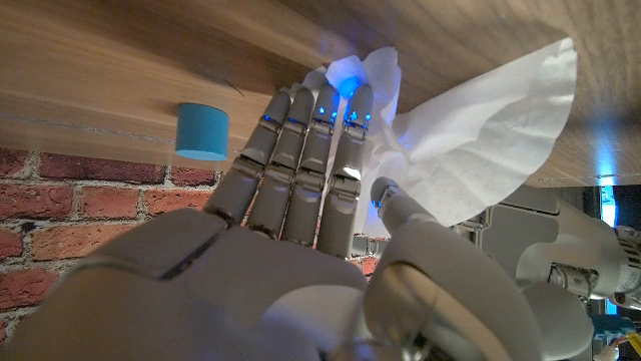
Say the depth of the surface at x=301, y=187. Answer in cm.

11.4 cm

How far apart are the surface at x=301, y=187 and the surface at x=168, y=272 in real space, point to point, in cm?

6.7 cm

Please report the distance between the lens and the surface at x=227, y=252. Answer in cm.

6.6 cm

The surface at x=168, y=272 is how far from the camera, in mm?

57 mm

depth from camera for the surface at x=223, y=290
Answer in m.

0.058 m

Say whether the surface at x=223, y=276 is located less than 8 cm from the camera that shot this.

yes

